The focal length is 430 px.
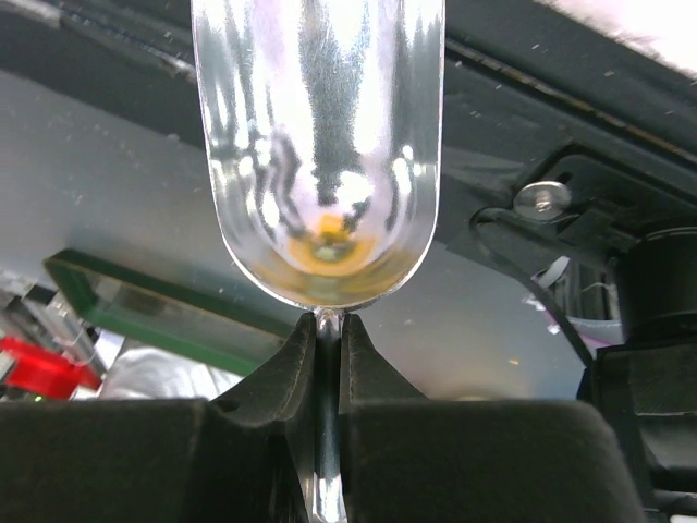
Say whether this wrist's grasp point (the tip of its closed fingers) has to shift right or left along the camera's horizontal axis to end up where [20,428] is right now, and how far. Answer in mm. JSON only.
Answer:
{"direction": "left", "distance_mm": 19}

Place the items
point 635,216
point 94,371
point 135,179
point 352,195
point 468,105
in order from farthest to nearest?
point 94,371
point 135,179
point 635,216
point 468,105
point 352,195

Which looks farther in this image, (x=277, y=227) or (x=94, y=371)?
(x=94, y=371)

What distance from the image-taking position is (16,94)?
28.5 centimetres

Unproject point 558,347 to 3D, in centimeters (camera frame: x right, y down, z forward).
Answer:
(18.6, 7.5, 38.3)

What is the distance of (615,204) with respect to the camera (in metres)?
0.24

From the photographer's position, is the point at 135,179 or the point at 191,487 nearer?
the point at 191,487

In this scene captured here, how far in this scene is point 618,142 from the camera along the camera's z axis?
211 millimetres

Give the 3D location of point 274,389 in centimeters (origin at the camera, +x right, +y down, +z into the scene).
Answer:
(-1.4, 2.3, 7.9)

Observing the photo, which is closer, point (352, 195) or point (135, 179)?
point (352, 195)

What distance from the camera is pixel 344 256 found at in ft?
0.41

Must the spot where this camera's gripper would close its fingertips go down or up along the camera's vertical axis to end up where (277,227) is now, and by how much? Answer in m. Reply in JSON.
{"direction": "up", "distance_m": 0.030}

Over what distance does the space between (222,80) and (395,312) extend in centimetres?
31.5

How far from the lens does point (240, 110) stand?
0.11m

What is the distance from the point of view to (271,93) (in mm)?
110

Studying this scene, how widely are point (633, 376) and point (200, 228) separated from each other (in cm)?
32.0

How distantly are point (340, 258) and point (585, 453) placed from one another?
0.10 meters

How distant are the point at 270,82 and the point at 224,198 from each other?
33mm

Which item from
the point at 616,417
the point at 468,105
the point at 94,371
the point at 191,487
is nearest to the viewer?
the point at 191,487

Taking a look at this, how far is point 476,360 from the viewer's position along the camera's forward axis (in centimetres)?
44.1

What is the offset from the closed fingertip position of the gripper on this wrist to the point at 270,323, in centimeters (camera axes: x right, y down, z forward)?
(-8.4, 4.6, 32.8)

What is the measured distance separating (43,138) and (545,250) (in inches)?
14.67

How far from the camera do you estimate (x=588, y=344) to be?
0.35 m

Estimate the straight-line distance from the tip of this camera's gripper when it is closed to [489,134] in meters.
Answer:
0.14

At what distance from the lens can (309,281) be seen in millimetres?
123

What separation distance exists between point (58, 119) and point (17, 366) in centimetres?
66.8

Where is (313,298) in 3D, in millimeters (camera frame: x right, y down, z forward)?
(-11, 10, 122)
